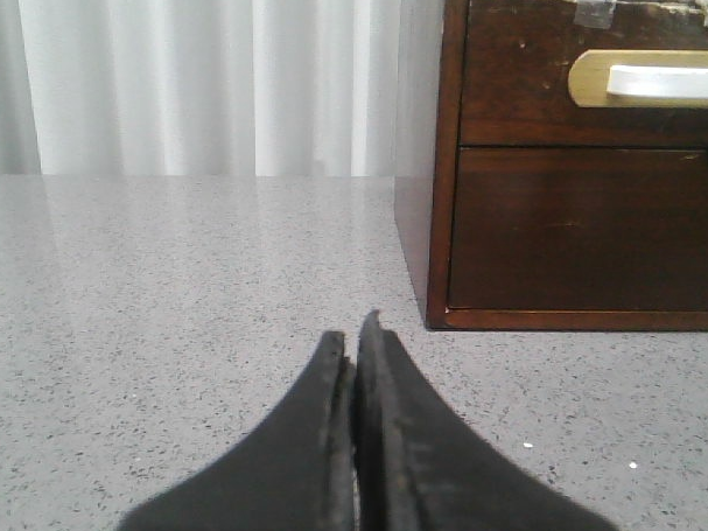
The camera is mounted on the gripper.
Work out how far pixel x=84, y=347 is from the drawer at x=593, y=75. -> The distance from pixel x=84, y=347 to the drawer at x=593, y=75 is 321 millimeters.
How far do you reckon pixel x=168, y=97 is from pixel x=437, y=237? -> Pixel x=168, y=97 and pixel x=437, y=237 sit about 522 millimeters from each other.
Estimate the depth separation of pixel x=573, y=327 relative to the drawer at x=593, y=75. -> Taking the drawer at x=593, y=75 as the reference, pixel x=573, y=327 is farther away by 56 millimeters.
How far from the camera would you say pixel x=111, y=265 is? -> Relative to the camera, pixel x=111, y=265 sits at a depth of 461 millimeters.
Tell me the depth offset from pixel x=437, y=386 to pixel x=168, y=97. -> In this image, pixel x=168, y=97 is behind pixel x=437, y=386 by roughly 424 millimeters.
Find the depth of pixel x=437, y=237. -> The estimated depth of pixel x=437, y=237 from the camera is 334 millimeters.
